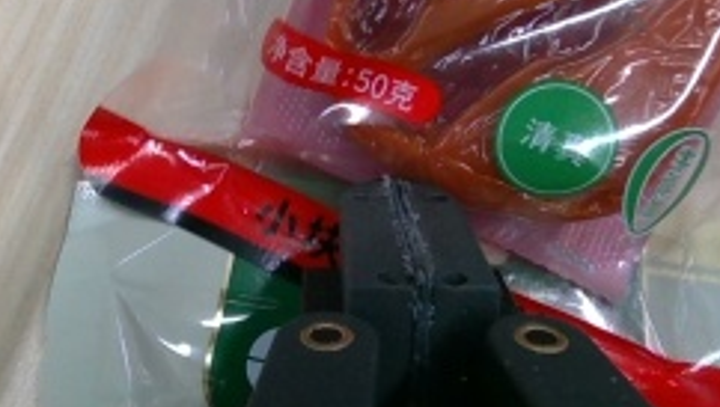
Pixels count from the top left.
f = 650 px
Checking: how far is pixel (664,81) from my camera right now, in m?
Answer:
0.099 m.
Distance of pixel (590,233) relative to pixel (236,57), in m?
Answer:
0.074 m.
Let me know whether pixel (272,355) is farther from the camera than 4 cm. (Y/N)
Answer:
Y.
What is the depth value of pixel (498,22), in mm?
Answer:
102 mm.
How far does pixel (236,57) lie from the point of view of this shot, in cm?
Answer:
12.7 cm.
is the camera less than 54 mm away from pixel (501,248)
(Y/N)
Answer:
N.
